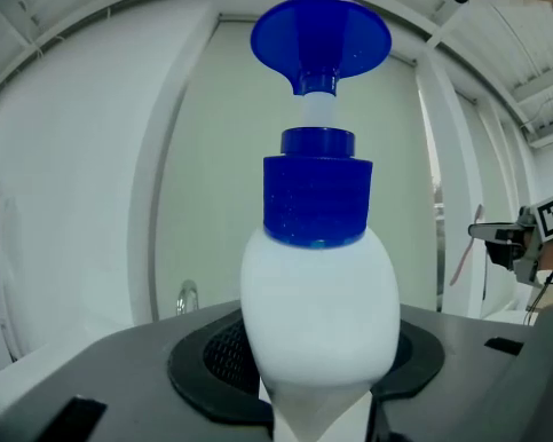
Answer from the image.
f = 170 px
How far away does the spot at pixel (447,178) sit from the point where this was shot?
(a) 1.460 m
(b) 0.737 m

(b) 0.737 m

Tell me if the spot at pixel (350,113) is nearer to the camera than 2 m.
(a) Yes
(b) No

(a) Yes

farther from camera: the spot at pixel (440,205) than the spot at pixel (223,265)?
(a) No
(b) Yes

(b) Yes

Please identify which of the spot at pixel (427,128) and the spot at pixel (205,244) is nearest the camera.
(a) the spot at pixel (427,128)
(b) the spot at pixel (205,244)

(b) the spot at pixel (205,244)

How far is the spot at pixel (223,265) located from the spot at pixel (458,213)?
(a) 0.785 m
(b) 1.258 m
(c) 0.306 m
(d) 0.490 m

(b) 1.258 m

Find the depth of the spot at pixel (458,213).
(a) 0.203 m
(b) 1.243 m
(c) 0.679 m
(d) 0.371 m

(c) 0.679 m

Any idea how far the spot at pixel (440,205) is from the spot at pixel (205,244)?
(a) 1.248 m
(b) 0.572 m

(a) 1.248 m

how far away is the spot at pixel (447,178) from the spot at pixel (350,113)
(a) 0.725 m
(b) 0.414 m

(a) 0.725 m

